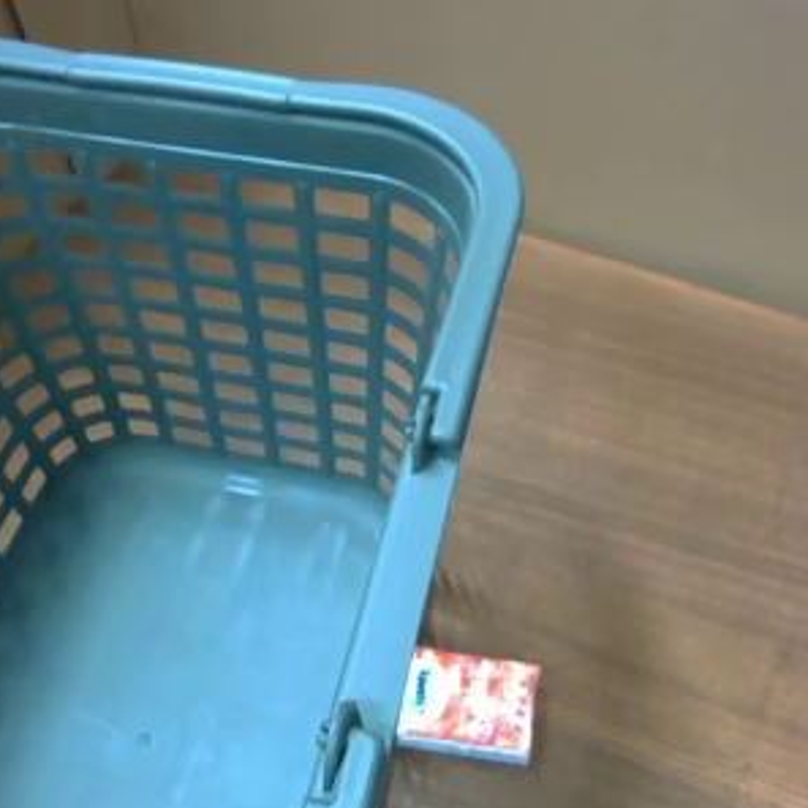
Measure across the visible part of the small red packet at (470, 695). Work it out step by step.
True size ≈ 5.3 cm
Endpoints: (461, 755), (477, 656)
Size in pixels = sqrt((477 - 461)^2 + (755 - 656)^2) = 100 px
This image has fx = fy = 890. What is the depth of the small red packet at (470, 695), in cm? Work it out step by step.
Depth = focal length * true size / size in pixels = 890 * 5.3 / 100 = 47.2 cm
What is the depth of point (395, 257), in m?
0.418
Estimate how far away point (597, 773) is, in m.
0.485
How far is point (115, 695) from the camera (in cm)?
48.9
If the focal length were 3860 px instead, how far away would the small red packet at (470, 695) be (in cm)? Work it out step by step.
Depth = focal length * true size / size in pixels = 3860 * 5.3 / 100 = 204.6 cm
